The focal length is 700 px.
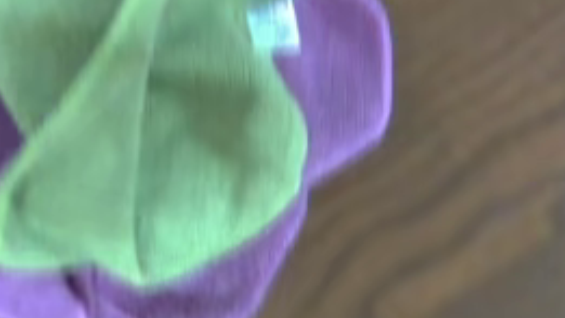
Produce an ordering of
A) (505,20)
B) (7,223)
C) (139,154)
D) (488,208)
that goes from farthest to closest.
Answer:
(505,20) → (488,208) → (139,154) → (7,223)

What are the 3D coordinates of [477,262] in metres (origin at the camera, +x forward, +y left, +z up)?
(0.344, -0.084, -0.047)

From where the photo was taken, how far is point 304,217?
1.118 feet

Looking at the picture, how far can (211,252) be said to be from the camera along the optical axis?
0.296m

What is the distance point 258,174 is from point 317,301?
0.067 m

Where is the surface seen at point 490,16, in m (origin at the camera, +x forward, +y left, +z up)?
(0.400, -0.104, 0.075)

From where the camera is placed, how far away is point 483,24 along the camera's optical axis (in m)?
0.397

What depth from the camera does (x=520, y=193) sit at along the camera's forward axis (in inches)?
14.20

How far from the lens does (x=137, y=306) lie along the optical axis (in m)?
0.287

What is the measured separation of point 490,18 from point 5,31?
258 mm

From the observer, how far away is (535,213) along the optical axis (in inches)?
14.08

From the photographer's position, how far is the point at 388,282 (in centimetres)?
33.5

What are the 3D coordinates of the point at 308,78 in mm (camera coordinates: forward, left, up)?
(333, -10, 37)

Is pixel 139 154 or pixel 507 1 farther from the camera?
pixel 507 1

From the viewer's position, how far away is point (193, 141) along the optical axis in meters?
0.296

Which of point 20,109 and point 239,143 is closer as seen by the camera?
point 20,109

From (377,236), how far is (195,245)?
9.3cm

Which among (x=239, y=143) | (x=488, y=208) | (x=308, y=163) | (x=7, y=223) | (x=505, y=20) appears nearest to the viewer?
(x=7, y=223)

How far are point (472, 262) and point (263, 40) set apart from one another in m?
0.139

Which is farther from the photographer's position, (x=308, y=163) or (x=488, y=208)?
(x=488, y=208)

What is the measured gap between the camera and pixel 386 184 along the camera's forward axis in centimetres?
35.4

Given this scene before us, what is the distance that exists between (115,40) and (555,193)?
226 mm

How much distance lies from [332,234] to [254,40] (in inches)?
3.90
